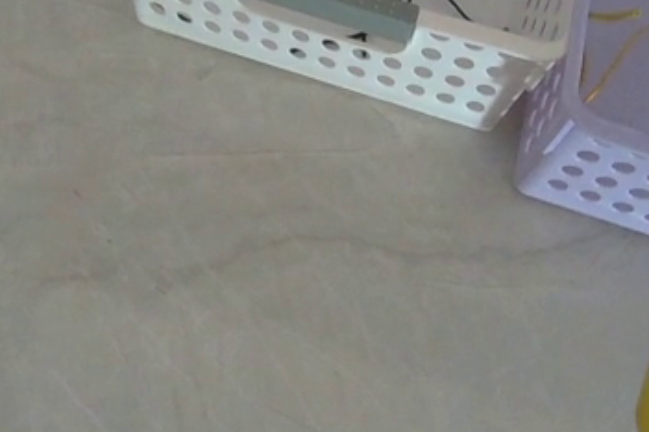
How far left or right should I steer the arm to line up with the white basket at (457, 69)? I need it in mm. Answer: Right by 83 mm.
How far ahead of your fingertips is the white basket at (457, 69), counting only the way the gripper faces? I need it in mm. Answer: 228 mm.
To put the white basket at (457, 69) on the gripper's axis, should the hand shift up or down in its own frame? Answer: Down.
